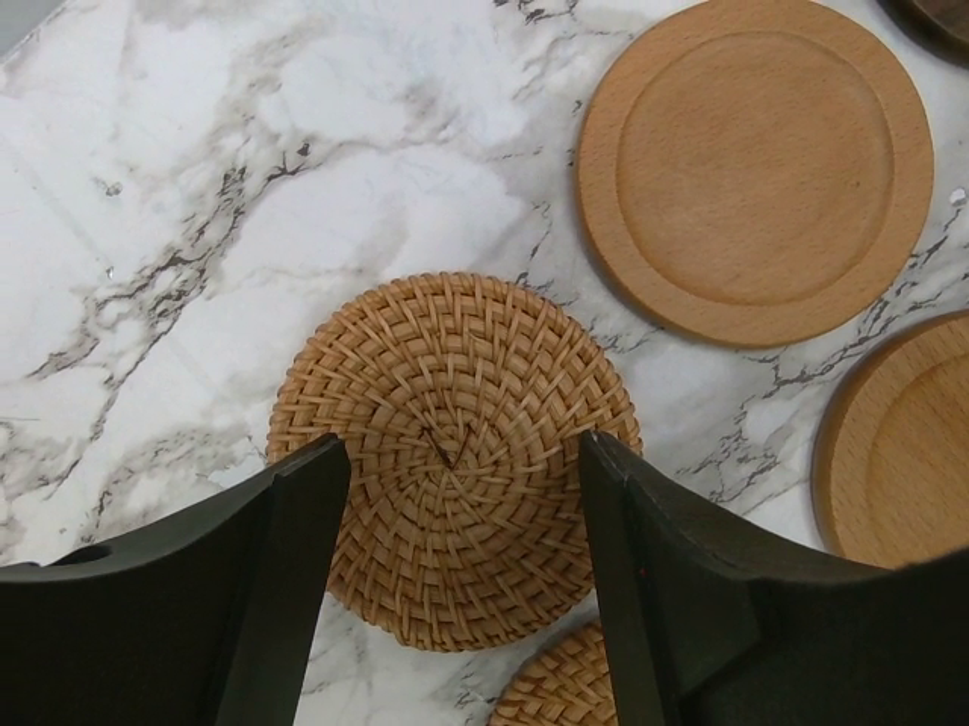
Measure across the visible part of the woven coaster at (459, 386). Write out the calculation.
Physical size ≈ 9.5 cm
Edges: (383, 286), (541, 626)
Size in pixels = √((541 - 383)² + (626 - 286)²) = 375 px
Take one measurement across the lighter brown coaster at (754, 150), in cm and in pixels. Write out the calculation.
Physical size ≈ 9.0 cm
Edges: (577, 173), (933, 173)
Size in pixels = 933 - 577 = 356 px
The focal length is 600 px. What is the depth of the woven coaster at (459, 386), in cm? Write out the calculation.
Depth = focal length × physical size / size in pixels = 600 × 9.5 / 375 = 15.2 cm
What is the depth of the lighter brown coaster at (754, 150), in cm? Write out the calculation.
Depth = focal length × physical size / size in pixels = 600 × 9.0 / 356 = 15.2 cm
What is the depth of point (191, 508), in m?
0.094
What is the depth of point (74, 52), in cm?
16.2
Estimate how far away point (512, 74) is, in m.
0.158
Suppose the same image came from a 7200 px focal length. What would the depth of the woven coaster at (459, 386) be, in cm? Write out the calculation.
Depth = focal length × physical size / size in pixels = 7200 × 9.5 / 375 = 182.4 cm
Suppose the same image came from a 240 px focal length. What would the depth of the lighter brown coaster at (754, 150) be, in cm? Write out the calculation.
Depth = focal length × physical size / size in pixels = 240 × 9.0 / 356 = 6.1 cm
